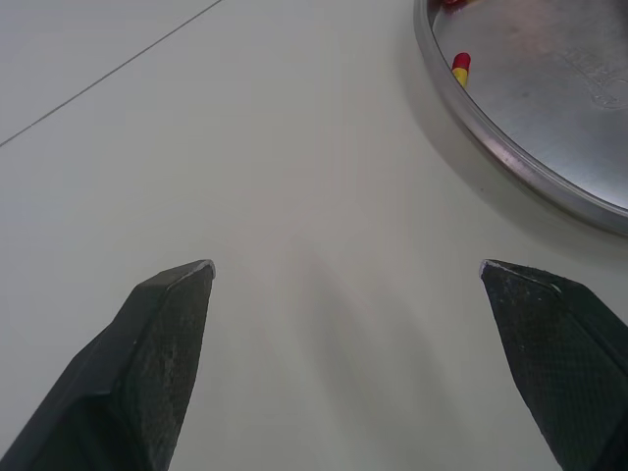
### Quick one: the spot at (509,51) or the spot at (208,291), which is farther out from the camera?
The spot at (509,51)

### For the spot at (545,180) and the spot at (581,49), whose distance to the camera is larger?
The spot at (581,49)

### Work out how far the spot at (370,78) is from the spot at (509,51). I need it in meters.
Around 0.066m

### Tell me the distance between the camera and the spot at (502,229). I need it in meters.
Around 0.155m

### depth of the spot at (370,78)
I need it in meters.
Around 0.197m

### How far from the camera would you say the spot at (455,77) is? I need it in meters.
Around 0.175m

